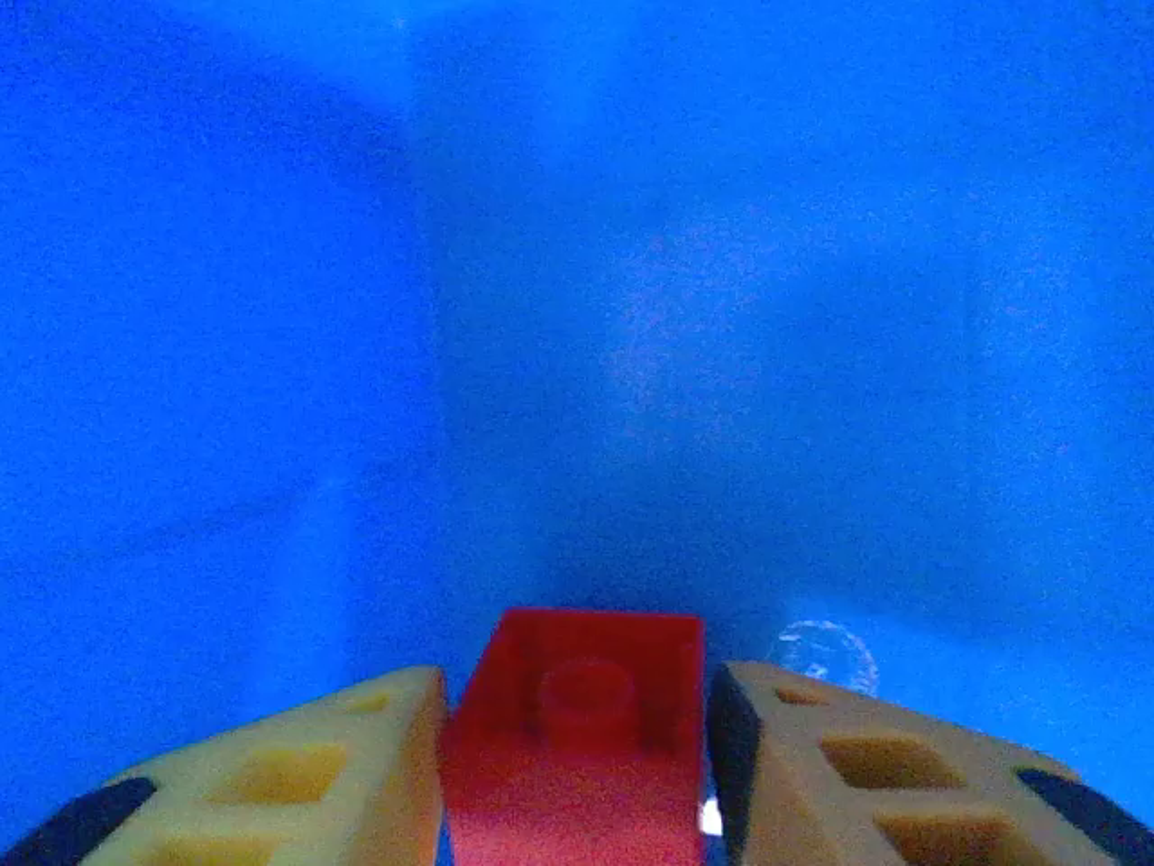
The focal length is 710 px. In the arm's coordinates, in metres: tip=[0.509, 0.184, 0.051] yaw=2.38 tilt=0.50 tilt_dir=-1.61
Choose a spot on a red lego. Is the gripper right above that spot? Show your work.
Red lego: pixel (570, 744)
Going straight down, the gripper lands at: (579, 702)
Offset right in the image ≈ 0.002 m
Offset up in the image ≈ -0.001 m
Image right, in the arm's axes = (cos(yaw), sin(yaw)) = (cos(2.38), sin(2.38)) = (-0.724, 0.690)
Image up, in the arm's axes = (-sin(yaw), cos(yaw)) = (-0.690, -0.724)
Move = offset right × image right + offset up × image up = 0.002 × (-0.724, 0.690) + (-0.001) × (-0.690, -0.724) = (-0.001, 0.002) m
Target = tip + move = (0.509, 0.184) + (-0.001, 0.002) = (0.508, 0.186) m
Distance to move = √((-0.001)² + 0.002²) = 0.002 m
Lined up (within 0.02 m)? 0.002 < 0.02, so yes
